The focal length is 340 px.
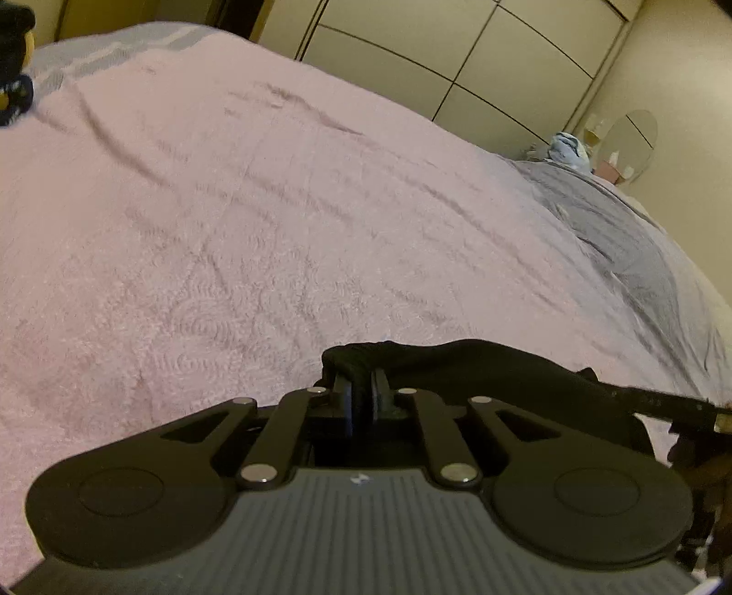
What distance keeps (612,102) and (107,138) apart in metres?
2.472

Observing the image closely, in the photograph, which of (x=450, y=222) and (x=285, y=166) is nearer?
(x=285, y=166)

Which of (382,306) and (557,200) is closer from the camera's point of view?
(382,306)

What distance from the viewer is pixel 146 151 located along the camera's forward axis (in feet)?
0.821

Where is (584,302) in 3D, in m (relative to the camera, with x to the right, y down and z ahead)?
(0.362, 0.009, 0.468)

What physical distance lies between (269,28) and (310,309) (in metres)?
1.996

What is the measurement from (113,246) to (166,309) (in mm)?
62

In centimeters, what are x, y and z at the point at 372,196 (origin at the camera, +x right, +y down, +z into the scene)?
(1.2, -11.2, 37.2)

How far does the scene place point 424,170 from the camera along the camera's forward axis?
0.520 metres

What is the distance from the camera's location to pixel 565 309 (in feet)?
1.346

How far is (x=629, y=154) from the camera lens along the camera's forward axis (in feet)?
4.388

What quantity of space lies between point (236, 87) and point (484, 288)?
1.621ft

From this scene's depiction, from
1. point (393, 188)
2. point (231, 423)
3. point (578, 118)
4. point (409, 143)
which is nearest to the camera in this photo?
point (231, 423)

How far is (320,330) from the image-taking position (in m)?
0.195

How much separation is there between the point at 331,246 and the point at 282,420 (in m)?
0.197

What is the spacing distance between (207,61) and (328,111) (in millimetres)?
296

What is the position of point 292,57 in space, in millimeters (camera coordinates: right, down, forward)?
(-392, -1349, 1554)

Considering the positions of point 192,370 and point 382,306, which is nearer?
point 192,370

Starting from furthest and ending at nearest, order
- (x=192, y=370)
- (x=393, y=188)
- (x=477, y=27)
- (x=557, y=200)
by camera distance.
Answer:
(x=477, y=27)
(x=557, y=200)
(x=393, y=188)
(x=192, y=370)

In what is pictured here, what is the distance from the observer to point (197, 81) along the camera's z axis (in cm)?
42.9

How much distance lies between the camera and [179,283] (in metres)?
0.168

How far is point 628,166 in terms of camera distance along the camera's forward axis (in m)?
1.337

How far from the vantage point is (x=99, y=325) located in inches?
4.91
